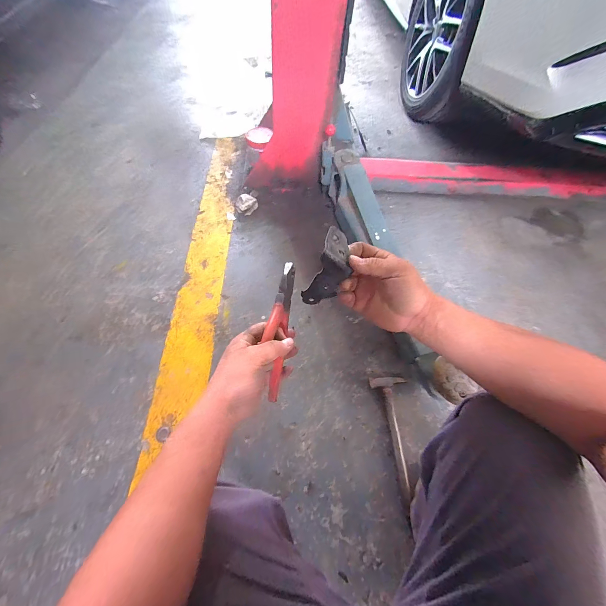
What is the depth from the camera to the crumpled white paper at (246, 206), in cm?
101.5
